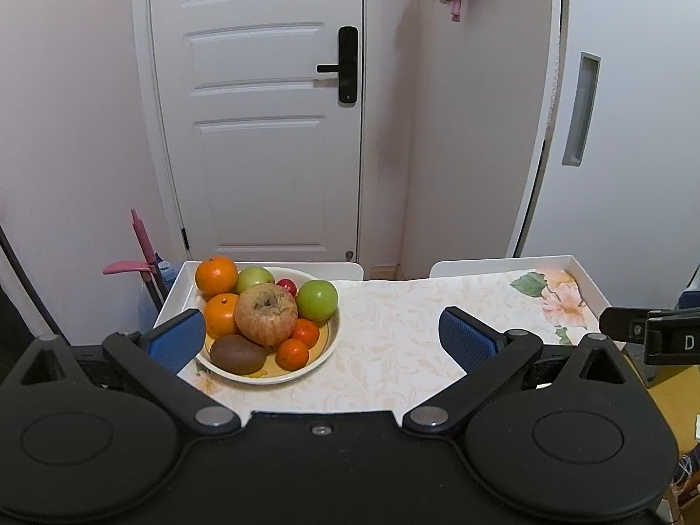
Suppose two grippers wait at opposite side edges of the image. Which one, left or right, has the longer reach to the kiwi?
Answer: right
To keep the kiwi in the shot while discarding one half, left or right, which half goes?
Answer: right
